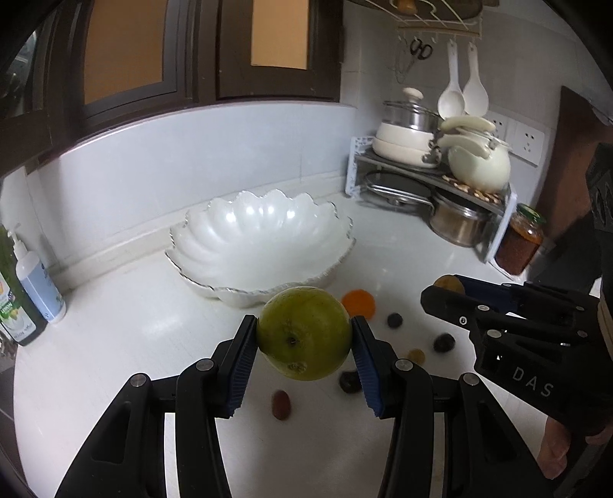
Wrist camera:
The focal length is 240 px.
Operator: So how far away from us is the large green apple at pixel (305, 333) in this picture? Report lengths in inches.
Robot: 3.8 in
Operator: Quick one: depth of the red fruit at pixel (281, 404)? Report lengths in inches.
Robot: 7.7 in
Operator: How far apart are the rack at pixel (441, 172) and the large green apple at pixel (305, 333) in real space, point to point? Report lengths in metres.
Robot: 0.520 m
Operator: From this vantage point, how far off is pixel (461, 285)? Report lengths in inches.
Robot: 5.3 in
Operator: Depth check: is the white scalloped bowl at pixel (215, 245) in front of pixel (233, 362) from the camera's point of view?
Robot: no
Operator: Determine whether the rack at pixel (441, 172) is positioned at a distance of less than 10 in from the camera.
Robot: no
